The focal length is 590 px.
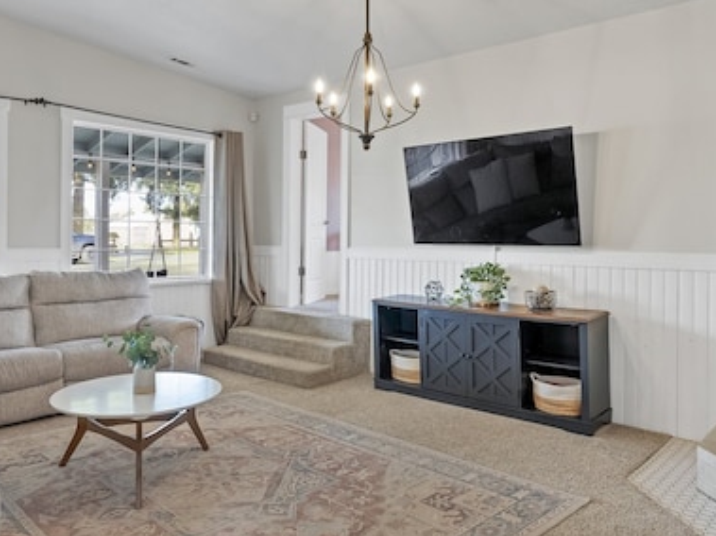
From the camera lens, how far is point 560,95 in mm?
4149

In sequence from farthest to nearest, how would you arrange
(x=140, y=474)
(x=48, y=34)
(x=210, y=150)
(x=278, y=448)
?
(x=210, y=150), (x=48, y=34), (x=278, y=448), (x=140, y=474)

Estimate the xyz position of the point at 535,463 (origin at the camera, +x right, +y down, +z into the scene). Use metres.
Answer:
(0.95, 1.04, 3.27)

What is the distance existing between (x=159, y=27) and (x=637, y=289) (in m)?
4.01

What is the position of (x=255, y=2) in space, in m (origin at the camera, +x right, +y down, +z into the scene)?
(-0.72, -1.88, 4.07)

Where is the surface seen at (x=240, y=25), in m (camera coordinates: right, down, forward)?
(-0.91, -1.88, 4.46)

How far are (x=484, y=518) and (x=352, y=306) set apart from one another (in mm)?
3058

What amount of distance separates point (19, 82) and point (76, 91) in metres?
0.45

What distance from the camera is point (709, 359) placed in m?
3.62

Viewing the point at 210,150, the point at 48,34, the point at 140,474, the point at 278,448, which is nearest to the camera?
the point at 140,474

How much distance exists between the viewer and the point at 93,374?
422 cm

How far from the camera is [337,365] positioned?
16.5ft

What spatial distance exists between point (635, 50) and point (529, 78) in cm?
72

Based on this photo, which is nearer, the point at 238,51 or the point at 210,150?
the point at 238,51

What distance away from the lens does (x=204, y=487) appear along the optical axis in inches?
115

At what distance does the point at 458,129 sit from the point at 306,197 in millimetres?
2192

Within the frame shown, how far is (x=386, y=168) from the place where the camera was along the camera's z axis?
519cm

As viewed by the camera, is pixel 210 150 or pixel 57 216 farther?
pixel 210 150

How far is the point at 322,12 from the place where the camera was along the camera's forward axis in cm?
412

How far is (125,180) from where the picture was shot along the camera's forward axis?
5.47 metres

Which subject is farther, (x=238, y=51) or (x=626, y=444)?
(x=238, y=51)

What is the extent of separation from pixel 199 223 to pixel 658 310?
14.0 ft

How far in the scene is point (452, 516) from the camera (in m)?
2.64
